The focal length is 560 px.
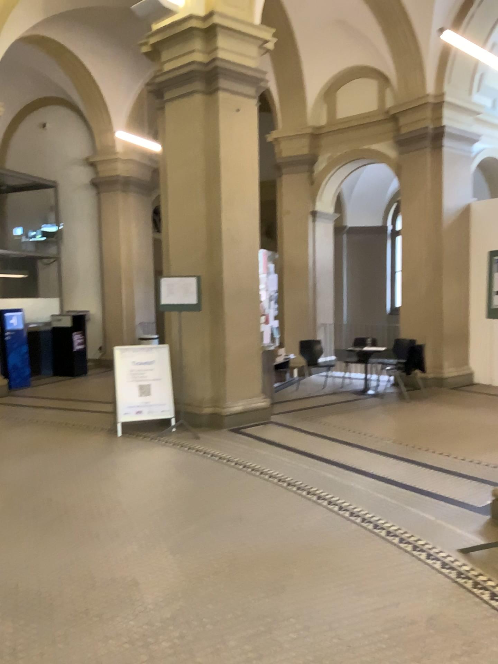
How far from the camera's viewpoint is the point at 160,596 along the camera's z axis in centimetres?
290

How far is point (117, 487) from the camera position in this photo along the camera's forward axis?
450 cm

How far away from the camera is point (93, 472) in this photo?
4.88m

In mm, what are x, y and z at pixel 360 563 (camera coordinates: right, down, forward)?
(639, 1347, 3215)

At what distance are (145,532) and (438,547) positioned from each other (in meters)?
1.86

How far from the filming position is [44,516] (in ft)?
13.0

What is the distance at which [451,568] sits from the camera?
314 cm

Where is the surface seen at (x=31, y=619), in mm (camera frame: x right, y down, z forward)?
(-1072, 1419, 2721)

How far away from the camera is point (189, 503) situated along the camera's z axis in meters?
4.15

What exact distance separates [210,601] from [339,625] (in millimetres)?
664

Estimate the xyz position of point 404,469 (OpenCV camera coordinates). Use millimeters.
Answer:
(1352, 1219, 4859)

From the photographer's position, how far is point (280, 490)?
4422 millimetres

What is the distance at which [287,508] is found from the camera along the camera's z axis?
4047 mm

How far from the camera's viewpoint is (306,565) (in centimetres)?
319
